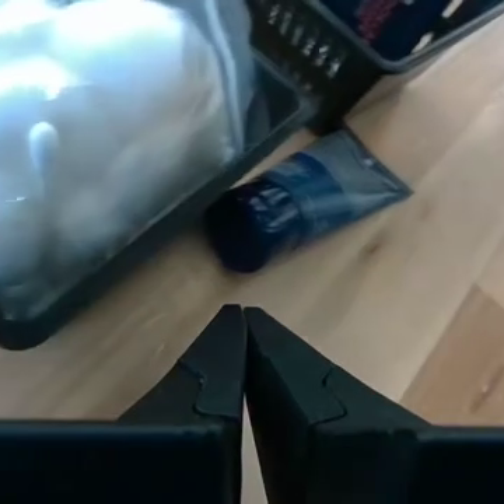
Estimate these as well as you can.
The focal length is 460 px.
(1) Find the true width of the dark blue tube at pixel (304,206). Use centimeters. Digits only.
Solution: 3.2
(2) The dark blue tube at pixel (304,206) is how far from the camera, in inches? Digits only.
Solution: 6.2
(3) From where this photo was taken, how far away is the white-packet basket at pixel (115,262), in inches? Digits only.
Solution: 4.0
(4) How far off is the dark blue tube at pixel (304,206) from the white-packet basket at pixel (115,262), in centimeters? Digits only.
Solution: 8.0
